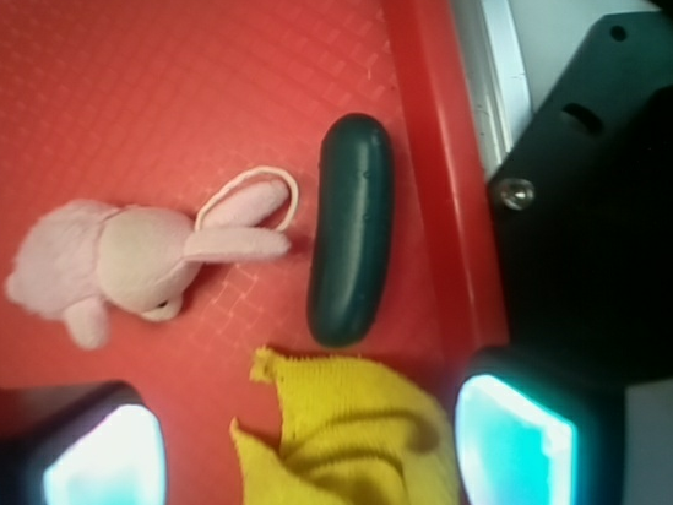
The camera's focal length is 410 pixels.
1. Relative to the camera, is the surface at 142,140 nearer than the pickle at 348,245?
No
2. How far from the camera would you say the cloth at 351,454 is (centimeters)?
Estimated at 13.2 centimeters.
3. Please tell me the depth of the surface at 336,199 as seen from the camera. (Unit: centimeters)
I'd estimate 12.4 centimeters.
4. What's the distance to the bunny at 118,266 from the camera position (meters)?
0.120 meters, roughly.
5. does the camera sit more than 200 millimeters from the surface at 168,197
No
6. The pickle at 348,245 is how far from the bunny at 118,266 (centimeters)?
Around 7.2 centimeters.
